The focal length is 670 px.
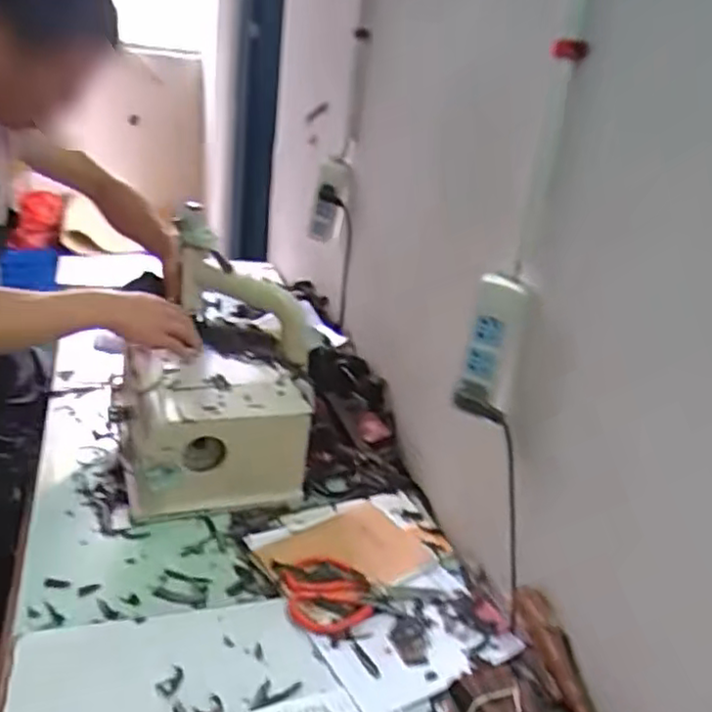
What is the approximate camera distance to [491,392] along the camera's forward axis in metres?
0.786

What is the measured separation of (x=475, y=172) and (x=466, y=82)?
0.844ft

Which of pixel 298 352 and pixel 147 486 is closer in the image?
pixel 147 486

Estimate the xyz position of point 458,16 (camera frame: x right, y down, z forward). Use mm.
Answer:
(161, -534, 1055)

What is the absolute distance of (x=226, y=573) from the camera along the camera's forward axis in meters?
0.817

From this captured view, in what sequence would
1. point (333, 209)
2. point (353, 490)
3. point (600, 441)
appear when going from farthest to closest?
point (333, 209) → point (353, 490) → point (600, 441)

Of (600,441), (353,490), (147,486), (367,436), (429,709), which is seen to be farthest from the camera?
(367,436)

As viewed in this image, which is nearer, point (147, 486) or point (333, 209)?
point (147, 486)

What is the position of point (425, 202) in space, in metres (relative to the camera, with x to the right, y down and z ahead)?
(0.151, -0.331, 1.452)

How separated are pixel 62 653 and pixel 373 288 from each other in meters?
1.100

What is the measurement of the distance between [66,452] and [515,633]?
0.672m

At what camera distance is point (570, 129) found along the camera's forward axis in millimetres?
703

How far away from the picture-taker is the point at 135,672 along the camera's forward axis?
0.670 m

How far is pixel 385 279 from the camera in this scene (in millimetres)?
1601

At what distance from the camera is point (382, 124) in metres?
1.275

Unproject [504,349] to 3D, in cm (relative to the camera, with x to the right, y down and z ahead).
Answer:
(16.9, -0.7, 76.7)

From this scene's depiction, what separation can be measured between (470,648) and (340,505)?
28.8 cm

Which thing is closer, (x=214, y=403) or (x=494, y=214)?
(x=214, y=403)

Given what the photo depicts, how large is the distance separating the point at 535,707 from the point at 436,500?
38.1 centimetres

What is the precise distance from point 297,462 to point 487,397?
30.1cm

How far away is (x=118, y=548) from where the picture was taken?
83.7 centimetres

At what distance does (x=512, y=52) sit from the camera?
3.670 feet

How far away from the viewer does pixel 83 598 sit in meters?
0.758
